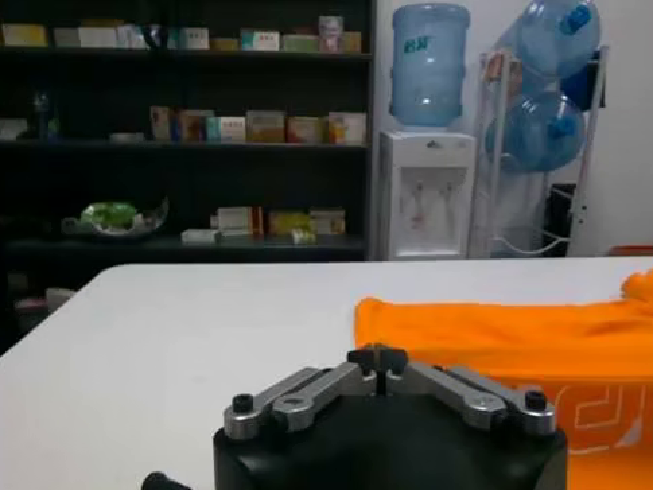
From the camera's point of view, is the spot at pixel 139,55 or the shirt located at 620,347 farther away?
the spot at pixel 139,55
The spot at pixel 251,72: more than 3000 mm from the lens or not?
nope
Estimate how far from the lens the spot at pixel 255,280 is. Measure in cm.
55.2 cm
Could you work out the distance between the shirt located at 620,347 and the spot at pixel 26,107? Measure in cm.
212.2 cm
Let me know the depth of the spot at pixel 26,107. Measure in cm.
180.6 cm
